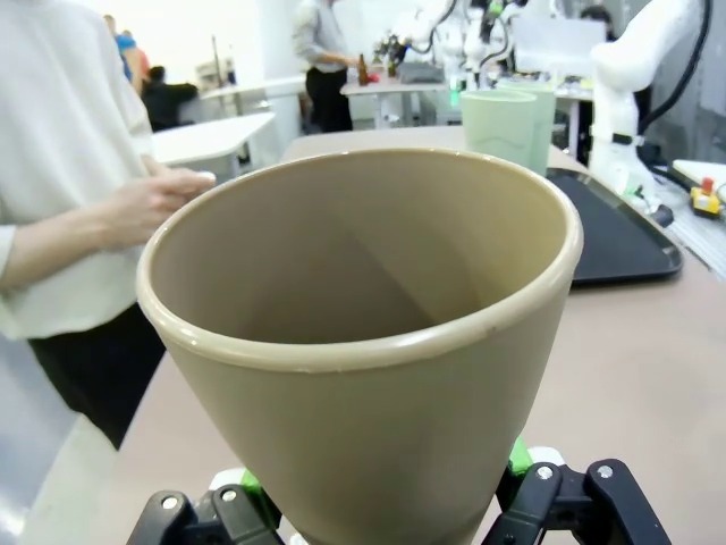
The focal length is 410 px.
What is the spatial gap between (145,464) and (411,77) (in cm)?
234.0

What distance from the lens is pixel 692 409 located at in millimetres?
226

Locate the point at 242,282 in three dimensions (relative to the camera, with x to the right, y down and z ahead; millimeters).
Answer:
(-30, 1, 103)

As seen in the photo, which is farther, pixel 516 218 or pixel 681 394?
pixel 681 394

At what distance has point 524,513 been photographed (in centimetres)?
7.6

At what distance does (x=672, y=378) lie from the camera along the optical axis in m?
0.255

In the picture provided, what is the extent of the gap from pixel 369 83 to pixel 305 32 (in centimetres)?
47.8

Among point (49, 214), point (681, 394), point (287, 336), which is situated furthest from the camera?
point (49, 214)

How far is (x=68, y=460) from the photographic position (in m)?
1.146

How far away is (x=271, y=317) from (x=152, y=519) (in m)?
0.063

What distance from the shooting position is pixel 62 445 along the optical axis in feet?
3.893

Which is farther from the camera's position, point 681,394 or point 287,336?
point 681,394

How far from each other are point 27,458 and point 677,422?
5.575 ft

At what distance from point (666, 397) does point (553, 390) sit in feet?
0.314

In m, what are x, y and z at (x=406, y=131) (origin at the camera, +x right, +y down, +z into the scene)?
(0.114, -0.371, 0.989)

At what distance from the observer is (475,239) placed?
10.3cm

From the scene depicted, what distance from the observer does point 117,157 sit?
0.522 meters

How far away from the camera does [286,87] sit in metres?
3.379

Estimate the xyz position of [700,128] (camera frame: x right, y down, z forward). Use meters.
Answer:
(3.056, -1.353, 2.623)

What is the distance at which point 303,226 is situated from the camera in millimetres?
109

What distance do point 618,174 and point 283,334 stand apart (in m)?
0.978

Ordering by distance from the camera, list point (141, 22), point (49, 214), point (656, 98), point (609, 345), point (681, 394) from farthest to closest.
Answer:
point (141, 22), point (656, 98), point (49, 214), point (609, 345), point (681, 394)

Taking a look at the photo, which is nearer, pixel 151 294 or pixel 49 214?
pixel 151 294
